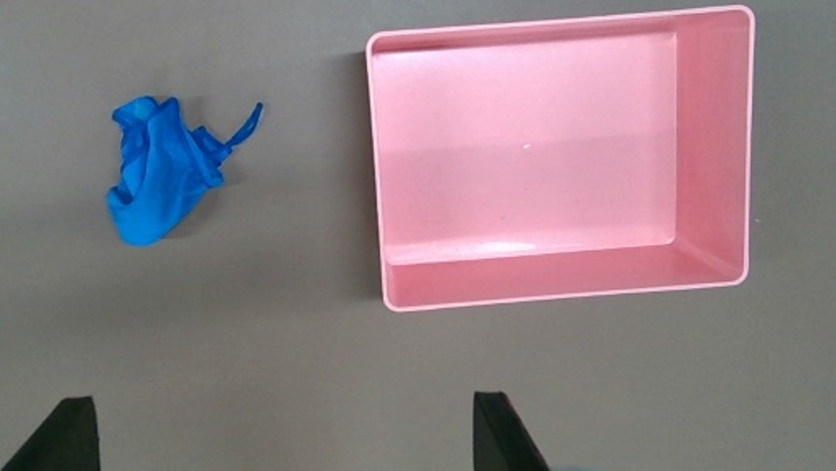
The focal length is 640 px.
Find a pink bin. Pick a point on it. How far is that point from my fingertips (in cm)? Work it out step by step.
Where the fingertips would meet: pixel (286, 405), depth ≈ 16.4 cm
Pink bin: pixel (563, 158), depth ≈ 62.9 cm
Ahead = object depth - fingertip depth = 62.9 - 16.4 = 46.5 cm
Right of the fingertips ≈ 24.4 cm
Down from the fingertips ≈ -7.5 cm
Straight-line distance = √(ahead² + right² + down²) = √(46.5² + 24.4² + (-7.5)²) = 53.0 cm
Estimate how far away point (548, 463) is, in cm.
68.9
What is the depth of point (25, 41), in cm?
61.8
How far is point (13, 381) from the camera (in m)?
0.678
